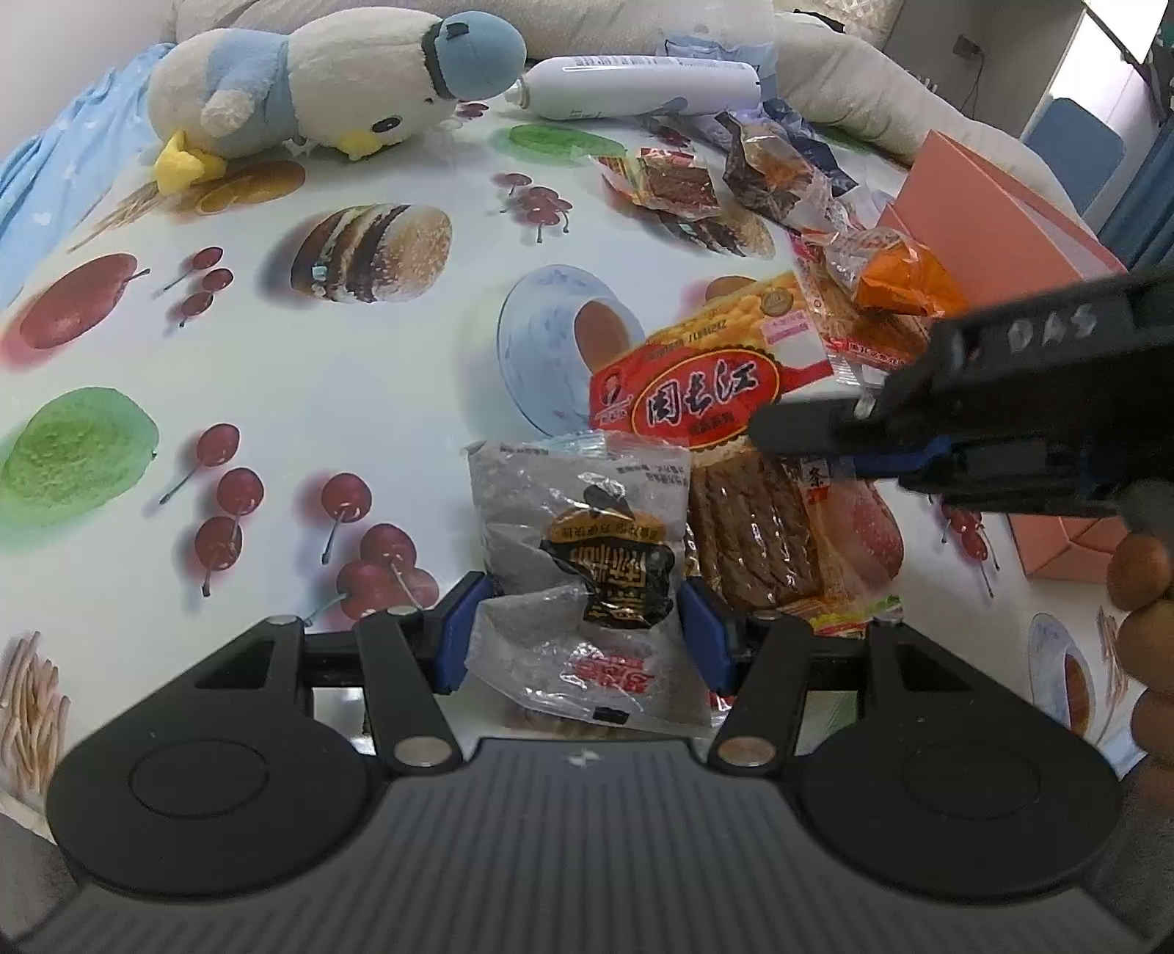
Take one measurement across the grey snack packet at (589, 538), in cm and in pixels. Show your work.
True size ≈ 8.1 cm
Edge pixels: (587, 720), (591, 434)
Size in the image = √((591 - 587)² + (720 - 434)²) = 286 px
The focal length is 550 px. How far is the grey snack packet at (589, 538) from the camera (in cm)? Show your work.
Distance = focal length · true size / size in the image = 550 · 8.1 / 286 = 15.6 cm
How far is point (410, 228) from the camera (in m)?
0.276
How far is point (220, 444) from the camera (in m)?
0.172
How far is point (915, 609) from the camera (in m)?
0.194
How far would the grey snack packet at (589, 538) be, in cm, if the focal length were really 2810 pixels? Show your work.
Distance = focal length · true size / size in the image = 2810 · 8.1 / 286 = 79.6 cm
